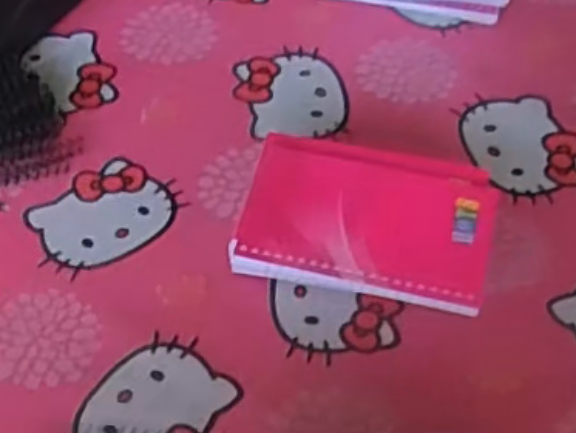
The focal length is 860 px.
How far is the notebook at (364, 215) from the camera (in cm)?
46.8
